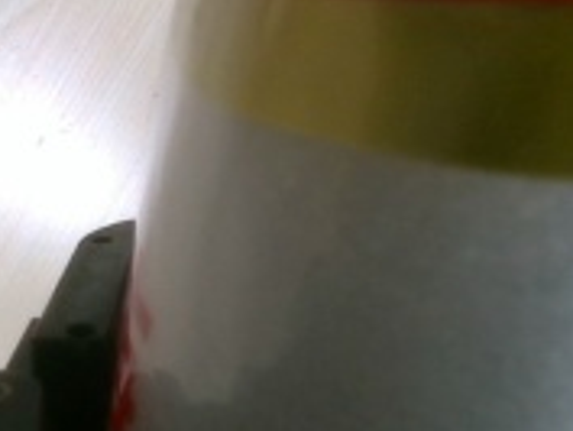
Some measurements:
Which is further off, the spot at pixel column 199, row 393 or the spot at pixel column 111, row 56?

the spot at pixel column 111, row 56

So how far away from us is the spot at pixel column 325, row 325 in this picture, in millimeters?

61mm

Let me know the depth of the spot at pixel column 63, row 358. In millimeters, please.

80mm

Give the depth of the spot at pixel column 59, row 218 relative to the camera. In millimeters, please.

427mm

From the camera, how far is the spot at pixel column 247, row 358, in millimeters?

64mm

